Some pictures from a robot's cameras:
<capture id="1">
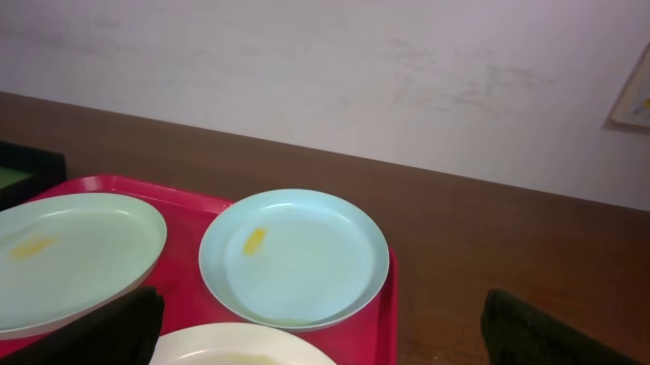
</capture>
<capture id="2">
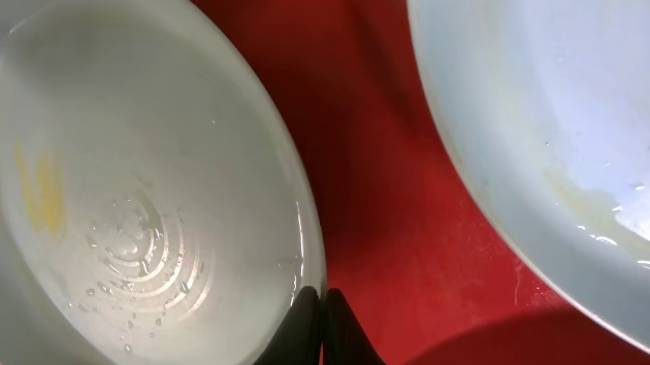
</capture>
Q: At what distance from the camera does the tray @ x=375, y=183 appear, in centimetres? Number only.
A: 10.0
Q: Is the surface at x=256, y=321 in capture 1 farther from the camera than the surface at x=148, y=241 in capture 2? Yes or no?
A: yes
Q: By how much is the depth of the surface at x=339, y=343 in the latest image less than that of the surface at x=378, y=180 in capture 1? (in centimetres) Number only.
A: 49.1
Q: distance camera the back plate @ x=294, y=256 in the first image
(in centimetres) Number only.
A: 35.2
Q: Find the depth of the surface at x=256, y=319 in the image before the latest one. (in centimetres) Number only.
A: 28.2
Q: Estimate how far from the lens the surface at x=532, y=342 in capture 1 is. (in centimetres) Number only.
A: 7.4
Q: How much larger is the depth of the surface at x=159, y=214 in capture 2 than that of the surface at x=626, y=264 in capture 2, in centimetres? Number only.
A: 5.0
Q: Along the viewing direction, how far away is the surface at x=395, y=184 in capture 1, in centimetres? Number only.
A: 55.0
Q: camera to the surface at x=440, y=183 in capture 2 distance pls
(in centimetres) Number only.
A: 9.4
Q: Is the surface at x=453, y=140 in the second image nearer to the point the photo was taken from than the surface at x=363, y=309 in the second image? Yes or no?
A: yes
